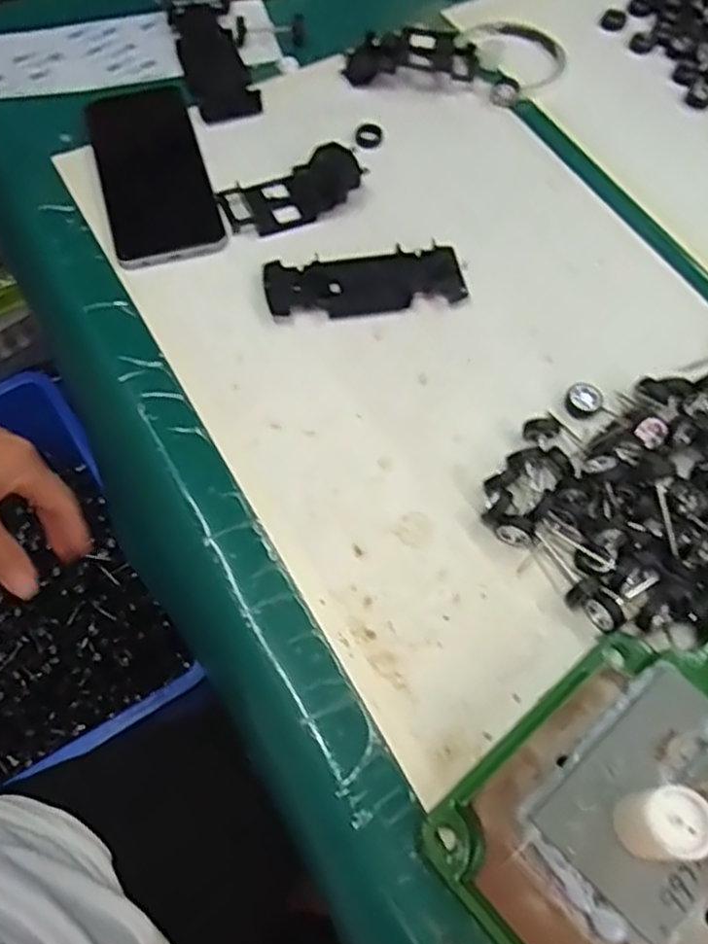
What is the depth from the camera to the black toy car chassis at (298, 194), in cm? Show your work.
Edges: (229, 224), (359, 164)
Actual size parallel to the image plane ≈ 9.7 cm
Size in pixels = sqrt((359 - 229)^2 + (224 - 164)^2) = 143 px
Focal length ≈ 740 px
Distance = focal length * actual size / size in pixels = 740 * 9.7 / 143 = 50.2 cm
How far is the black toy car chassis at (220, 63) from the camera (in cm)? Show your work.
Edges: (183, 5), (237, 119)
Actual size parallel to the image plane ≈ 9.6 cm
Size in pixels = sqrt((237 - 183)^2 + (119 - 5)^2) = 126 px
Distance = focal length * actual size / size in pixels = 740 * 9.6 / 126 = 56.4 cm
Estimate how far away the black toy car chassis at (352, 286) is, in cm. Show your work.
Edges: (265, 295), (463, 277)
Actual size parallel to the image plane ≈ 12.7 cm
Size in pixels = sqrt((463 - 265)^2 + (295 - 277)^2) = 199 px
Distance = focal length * actual size / size in pixels = 740 * 12.7 / 199 = 47.2 cm
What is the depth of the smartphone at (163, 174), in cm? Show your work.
Edges: (135, 92), (173, 254)
Actual size parallel to the image plane ≈ 11.7 cm
Size in pixels = sqrt((173 - 135)^2 + (254 - 92)^2) = 166 px
Distance = focal length * actual size / size in pixels = 740 * 11.7 / 166 = 52.2 cm
